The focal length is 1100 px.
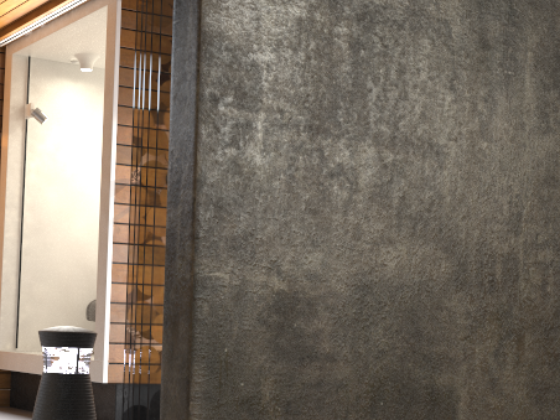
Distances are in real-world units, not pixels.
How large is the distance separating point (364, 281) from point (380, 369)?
0.26m

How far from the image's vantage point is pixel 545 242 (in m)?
3.63

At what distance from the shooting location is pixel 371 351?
3.17 metres

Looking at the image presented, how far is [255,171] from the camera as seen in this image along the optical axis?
9.77 feet

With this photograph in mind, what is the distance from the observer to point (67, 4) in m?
7.81

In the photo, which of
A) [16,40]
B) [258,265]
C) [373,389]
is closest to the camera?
[258,265]

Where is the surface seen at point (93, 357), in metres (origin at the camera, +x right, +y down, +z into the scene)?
(-1.36, 1.08, 7.90)

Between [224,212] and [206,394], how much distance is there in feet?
1.57

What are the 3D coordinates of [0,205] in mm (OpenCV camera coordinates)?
(-2302, -42, 8878)

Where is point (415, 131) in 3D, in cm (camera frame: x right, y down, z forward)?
(40, -23, 333)

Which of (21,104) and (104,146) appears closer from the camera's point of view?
(104,146)

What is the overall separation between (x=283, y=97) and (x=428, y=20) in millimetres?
613

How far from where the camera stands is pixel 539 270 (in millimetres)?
3601

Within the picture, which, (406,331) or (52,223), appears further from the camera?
(52,223)

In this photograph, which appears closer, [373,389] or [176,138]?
[176,138]

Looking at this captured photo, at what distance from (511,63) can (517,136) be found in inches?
9.2

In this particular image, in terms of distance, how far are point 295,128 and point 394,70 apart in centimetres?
42

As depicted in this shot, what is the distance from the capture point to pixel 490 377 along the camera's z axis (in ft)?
11.3

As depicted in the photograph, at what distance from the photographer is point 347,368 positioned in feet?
10.2

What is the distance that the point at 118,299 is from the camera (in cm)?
727

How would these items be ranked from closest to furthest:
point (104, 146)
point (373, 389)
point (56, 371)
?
1. point (373, 389)
2. point (56, 371)
3. point (104, 146)

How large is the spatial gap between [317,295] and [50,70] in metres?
6.55

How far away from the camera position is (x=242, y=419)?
2891mm
